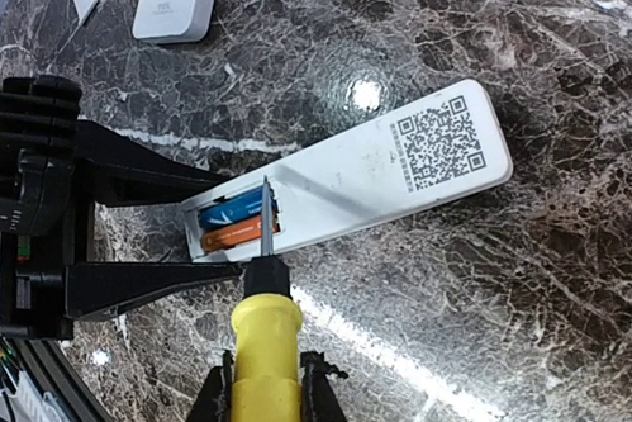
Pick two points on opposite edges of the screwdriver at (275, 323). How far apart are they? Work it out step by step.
Actual size ≈ 1.7 cm
Edges: (232, 323), (300, 323)
Size in pixels = 300 - 232 = 68 px
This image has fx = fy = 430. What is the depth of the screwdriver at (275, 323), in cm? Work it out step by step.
Depth = focal length · actual size / size in pixels = 430 · 1.7 / 68 = 10.8 cm
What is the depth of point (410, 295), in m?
0.16
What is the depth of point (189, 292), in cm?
22.8
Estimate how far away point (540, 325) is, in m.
0.13
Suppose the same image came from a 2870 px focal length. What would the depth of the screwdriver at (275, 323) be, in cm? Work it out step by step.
Depth = focal length · actual size / size in pixels = 2870 · 1.7 / 68 = 71.8 cm
